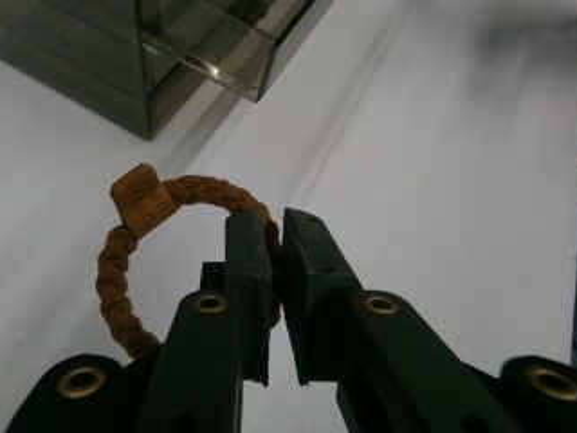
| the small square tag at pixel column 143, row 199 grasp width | 12 mm |
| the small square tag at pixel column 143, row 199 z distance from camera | 90 mm |
